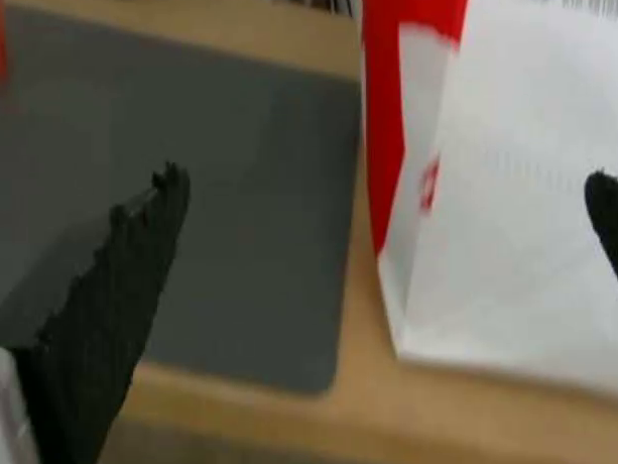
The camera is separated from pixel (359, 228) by 0.363 meters.
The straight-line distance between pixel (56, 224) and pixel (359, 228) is 0.201 meters.
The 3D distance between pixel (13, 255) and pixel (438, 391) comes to 0.249 meters.
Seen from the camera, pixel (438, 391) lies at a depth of 0.261 meters.
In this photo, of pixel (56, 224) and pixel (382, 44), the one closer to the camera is pixel (382, 44).
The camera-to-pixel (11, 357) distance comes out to 0.078 meters.
